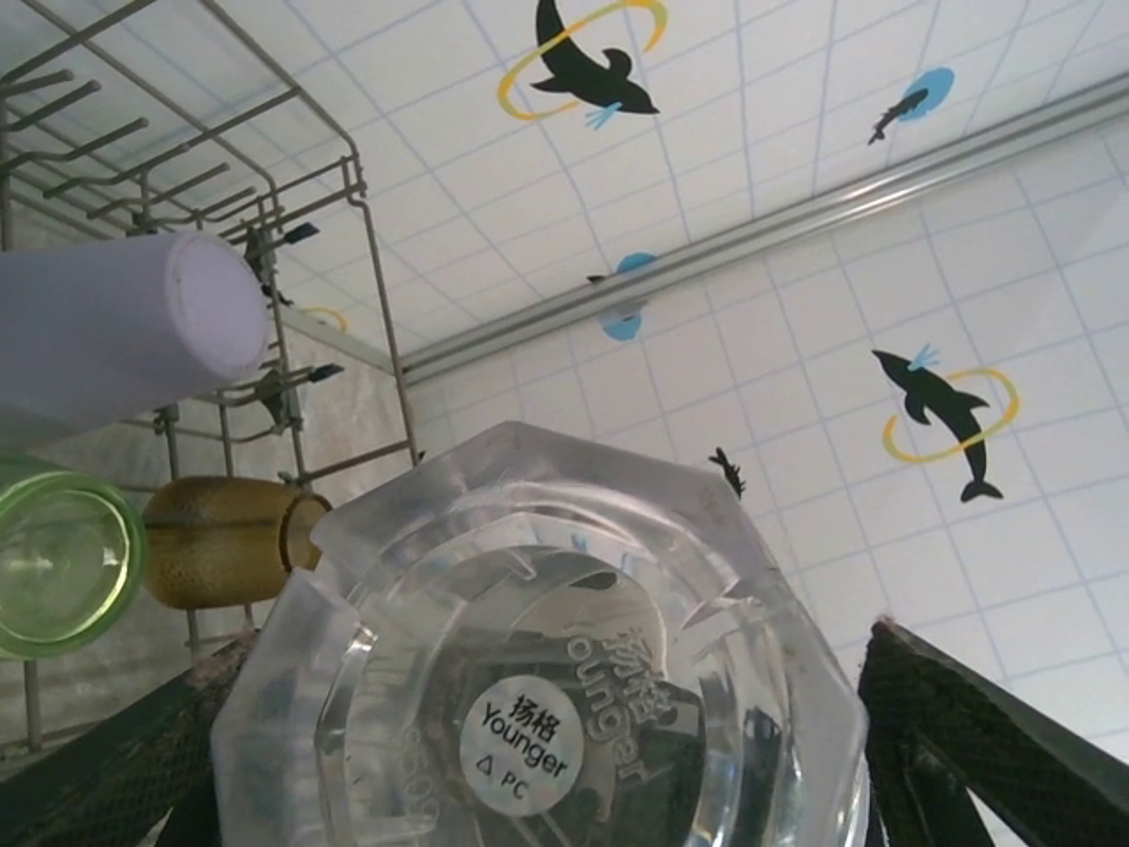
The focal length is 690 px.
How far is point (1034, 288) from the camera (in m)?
0.701
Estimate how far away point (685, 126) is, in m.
0.581
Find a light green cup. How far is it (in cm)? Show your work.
Location: (73, 537)
Edges: (73, 472), (73, 648)
Size in the image = 648 - 472 = 176 px
Real size ≈ 6.0 cm
Depth = focal length * real size / size in the image = 690 * 6.0 / 176 = 23.5 cm
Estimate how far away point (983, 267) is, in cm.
71.8
